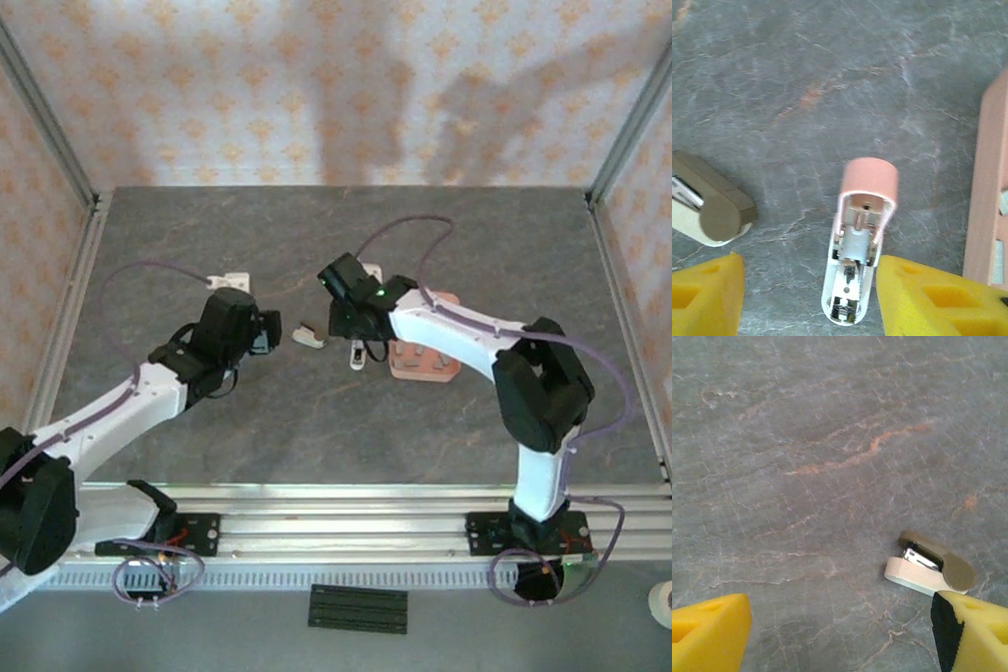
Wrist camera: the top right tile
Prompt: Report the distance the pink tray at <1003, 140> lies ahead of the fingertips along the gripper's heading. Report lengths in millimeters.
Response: I'd say 43 millimeters.

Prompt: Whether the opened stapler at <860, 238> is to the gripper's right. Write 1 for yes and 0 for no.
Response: 1

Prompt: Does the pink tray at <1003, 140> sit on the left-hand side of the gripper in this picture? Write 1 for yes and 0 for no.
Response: 0

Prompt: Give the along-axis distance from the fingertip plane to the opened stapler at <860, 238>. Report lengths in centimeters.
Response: I'd say 4.7 centimeters.

